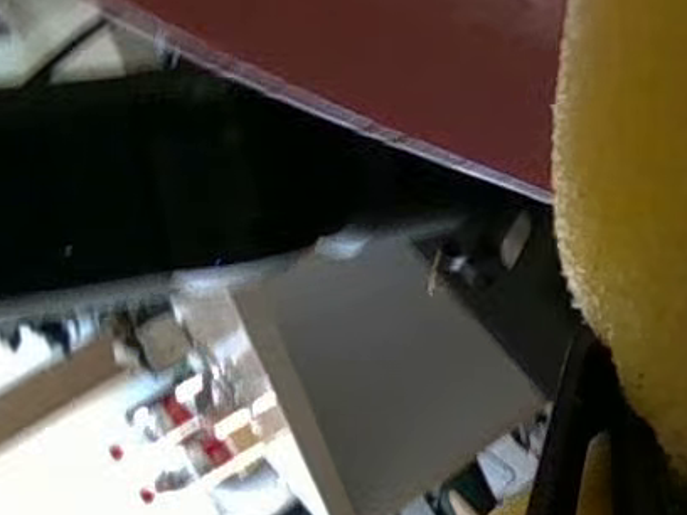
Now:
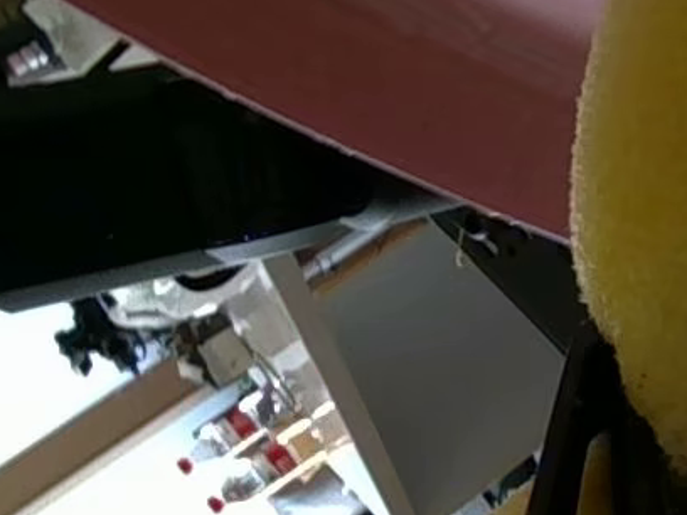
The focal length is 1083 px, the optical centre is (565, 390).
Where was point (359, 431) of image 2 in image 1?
[299, 423]
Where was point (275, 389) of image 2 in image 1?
[214, 378]
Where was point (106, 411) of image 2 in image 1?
[33, 388]
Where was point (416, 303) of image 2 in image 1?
[366, 299]
